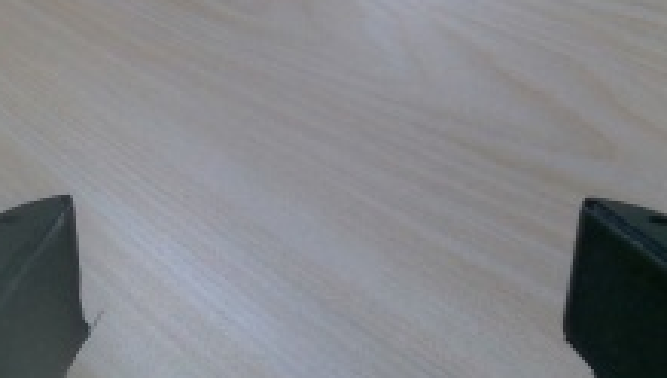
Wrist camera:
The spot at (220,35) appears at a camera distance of 233 mm.
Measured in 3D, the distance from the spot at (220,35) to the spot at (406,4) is 66 mm.
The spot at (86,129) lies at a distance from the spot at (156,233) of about 53 mm.
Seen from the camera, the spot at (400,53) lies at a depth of 218 mm.
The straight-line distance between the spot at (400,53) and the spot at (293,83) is 36 mm.
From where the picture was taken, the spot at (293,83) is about 215 mm away.
